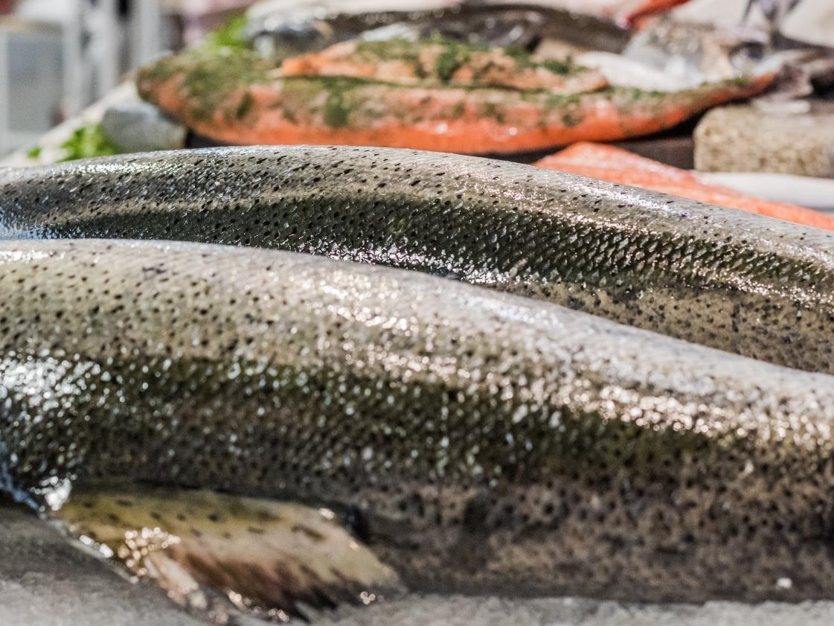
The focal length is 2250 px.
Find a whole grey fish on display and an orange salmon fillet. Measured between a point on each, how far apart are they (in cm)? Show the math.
Whole grey fish on display: at (437, 26), depth ~ 205.0 cm
Orange salmon fillet: at (408, 110), depth ~ 171.8 cm
Offset in the image plane ~ 9.6 cm
Depth offset = 205.0 - 171.8 = 33.2 cm
Total distance = sqrt(offset in the image plane**2 + depth offset**2) = sqrt(9.6**2 + 33.2**2) = 34.6 cm
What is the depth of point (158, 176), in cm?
140.4
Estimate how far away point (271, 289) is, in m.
1.245
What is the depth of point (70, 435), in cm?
122.3
